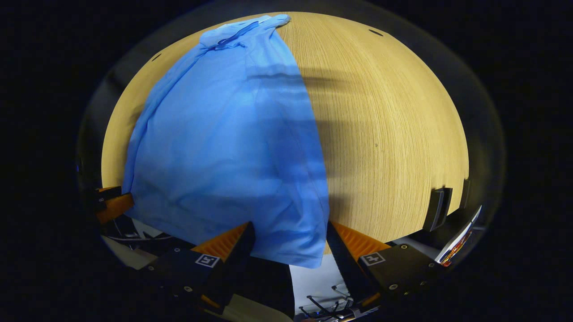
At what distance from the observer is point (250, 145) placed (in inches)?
5.36

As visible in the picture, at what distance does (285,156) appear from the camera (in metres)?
0.132

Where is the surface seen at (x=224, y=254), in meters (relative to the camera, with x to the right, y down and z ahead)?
(-0.045, 0.074, 0.077)

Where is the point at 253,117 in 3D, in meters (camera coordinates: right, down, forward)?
(-0.035, -0.055, 0.138)

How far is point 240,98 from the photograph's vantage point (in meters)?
0.140

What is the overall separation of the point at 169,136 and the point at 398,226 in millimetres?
314

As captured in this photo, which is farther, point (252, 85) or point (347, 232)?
point (252, 85)

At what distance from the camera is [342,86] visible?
0.469 feet

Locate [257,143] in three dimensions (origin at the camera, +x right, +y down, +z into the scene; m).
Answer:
(-0.029, -0.023, 0.136)

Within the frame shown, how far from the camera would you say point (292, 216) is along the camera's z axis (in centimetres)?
12.8

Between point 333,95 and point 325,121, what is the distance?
0.041 meters

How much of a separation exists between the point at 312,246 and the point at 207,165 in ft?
0.479

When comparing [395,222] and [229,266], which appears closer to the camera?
[229,266]

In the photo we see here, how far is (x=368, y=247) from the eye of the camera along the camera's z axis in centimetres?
8.0

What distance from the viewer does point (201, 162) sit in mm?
134

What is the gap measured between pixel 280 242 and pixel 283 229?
1.9cm

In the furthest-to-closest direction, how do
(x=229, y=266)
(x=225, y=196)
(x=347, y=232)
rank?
(x=225, y=196) > (x=347, y=232) > (x=229, y=266)

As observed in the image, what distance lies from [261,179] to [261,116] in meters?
0.071

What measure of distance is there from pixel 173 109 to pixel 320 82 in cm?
19.4

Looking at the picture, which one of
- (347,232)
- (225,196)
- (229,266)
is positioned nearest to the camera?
(229,266)

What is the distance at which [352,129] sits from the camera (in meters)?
0.136

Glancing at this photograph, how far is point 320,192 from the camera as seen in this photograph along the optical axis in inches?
5.18
